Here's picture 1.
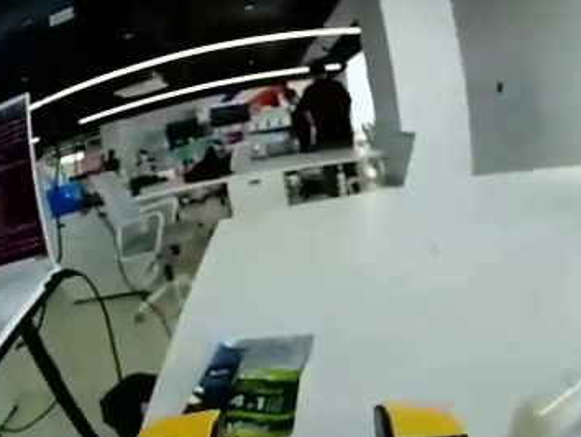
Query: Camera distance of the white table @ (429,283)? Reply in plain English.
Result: From where the picture was taken, the white table @ (429,283) is about 47.1 cm away.
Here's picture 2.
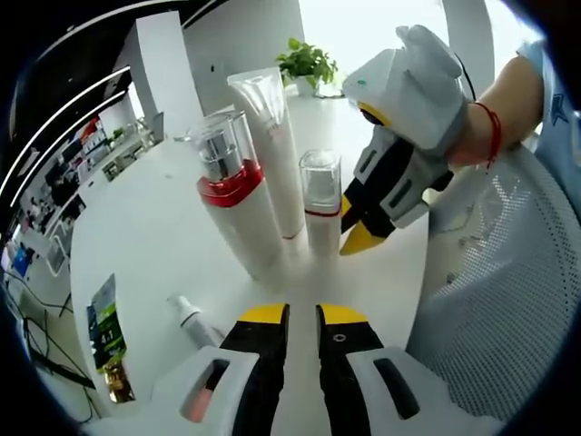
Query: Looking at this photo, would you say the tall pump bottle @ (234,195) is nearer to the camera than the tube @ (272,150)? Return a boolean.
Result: true
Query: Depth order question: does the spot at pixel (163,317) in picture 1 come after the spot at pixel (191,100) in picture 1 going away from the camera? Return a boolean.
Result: false
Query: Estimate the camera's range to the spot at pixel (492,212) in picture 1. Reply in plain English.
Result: The z-distance from the camera to the spot at pixel (492,212) in picture 1 is 73.8 cm.
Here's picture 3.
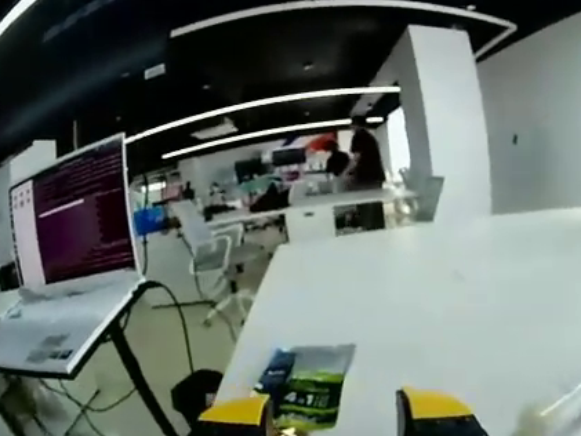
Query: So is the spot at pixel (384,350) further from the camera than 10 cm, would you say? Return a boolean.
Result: true
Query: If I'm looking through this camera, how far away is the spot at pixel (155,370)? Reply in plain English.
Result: Seen from the camera, the spot at pixel (155,370) lies at a depth of 161.8 cm.
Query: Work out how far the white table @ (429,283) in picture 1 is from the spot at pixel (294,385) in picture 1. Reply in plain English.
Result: The Euclidean distance from the white table @ (429,283) in picture 1 to the spot at pixel (294,385) in picture 1 measures 26.3 cm.
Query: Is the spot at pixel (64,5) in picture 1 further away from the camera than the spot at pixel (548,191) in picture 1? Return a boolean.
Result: false
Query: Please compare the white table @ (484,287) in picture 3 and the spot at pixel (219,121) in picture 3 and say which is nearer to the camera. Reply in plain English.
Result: Of the two, the white table @ (484,287) in picture 3 and the spot at pixel (219,121) in picture 3, the one nearest the camera is the white table @ (484,287) in picture 3.
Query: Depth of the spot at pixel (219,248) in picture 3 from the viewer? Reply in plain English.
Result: Relative to the camera, the spot at pixel (219,248) in picture 3 sits at a depth of 225.8 cm.
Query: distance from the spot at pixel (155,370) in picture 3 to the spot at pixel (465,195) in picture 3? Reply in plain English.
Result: The spot at pixel (155,370) in picture 3 and the spot at pixel (465,195) in picture 3 sit about 311.4 cm from each other.
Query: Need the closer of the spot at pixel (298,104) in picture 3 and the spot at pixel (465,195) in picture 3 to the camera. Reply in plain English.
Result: Depth-wise, of the spot at pixel (298,104) in picture 3 and the spot at pixel (465,195) in picture 3, the nearer is the spot at pixel (465,195) in picture 3.
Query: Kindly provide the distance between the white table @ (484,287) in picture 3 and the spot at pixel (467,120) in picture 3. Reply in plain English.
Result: The estimated distance from the spot at pixel (467,120) in picture 3 to the white table @ (484,287) in picture 3 is 274.6 cm.
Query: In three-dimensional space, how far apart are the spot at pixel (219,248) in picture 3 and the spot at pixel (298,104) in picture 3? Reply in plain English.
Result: Going straight from the spot at pixel (219,248) in picture 3 to the spot at pixel (298,104) in picture 3 covers 342.2 cm.
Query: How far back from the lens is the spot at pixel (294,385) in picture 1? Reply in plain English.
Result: The camera depth at the spot at pixel (294,385) in picture 1 is 31.3 cm.
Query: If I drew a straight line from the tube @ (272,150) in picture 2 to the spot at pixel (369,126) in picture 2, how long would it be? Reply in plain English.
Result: The distance from the tube @ (272,150) in picture 2 to the spot at pixel (369,126) in picture 2 is 48.5 cm.
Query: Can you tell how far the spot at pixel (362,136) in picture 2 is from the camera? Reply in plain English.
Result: The spot at pixel (362,136) in picture 2 sits 43.2 cm from the camera.
